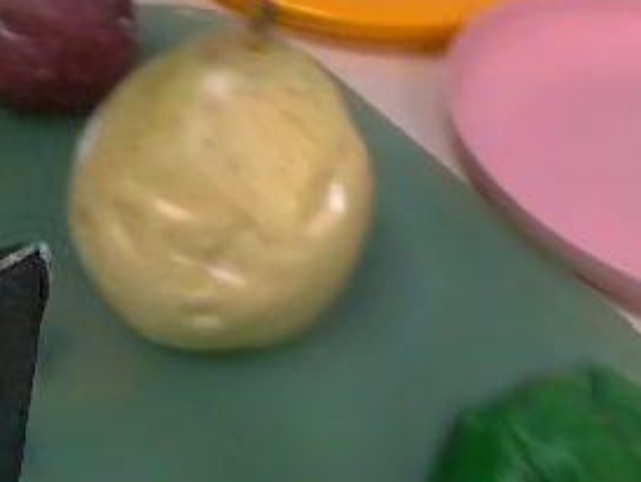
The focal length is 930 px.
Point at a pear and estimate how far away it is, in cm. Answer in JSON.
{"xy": [223, 195], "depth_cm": 19.8}
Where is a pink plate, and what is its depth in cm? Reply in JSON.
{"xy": [616, 120], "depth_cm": 35.9}
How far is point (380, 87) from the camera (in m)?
0.360
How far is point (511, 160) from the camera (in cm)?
32.6
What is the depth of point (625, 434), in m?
0.178
